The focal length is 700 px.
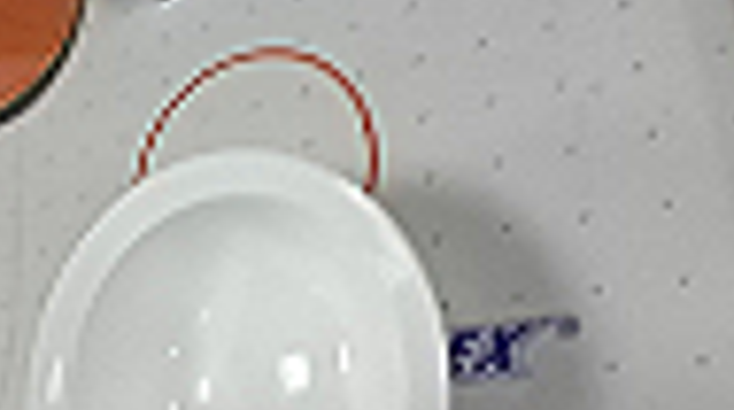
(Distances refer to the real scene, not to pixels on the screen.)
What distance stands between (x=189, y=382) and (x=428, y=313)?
0.11 m

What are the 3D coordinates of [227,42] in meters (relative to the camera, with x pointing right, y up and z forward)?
(-0.062, 0.073, 0.307)

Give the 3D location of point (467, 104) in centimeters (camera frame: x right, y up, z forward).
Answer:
(3.5, 3.6, 26.1)

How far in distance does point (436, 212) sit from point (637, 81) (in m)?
0.08

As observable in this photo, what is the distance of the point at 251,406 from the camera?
26.3 cm

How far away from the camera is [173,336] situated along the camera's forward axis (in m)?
0.27

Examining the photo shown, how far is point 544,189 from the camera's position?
24.3cm

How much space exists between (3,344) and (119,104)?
128mm

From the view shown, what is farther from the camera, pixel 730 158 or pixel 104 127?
pixel 104 127

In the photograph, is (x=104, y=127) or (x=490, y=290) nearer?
(x=490, y=290)

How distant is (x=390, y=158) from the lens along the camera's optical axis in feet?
0.89

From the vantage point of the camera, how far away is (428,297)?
216mm

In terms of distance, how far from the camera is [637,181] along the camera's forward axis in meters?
0.23

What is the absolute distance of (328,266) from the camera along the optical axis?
253 mm

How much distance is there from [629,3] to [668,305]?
0.10 meters

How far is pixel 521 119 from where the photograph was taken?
25.2 cm
